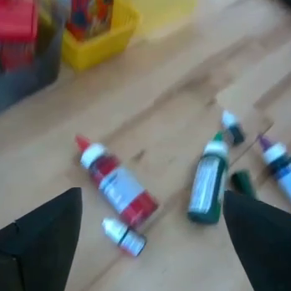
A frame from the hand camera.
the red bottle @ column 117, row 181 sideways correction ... left by 23 mm
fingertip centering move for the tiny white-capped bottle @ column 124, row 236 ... left by 15 mm, then down by 114 mm
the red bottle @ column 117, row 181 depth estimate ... 276 mm
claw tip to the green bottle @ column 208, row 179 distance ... 201 mm
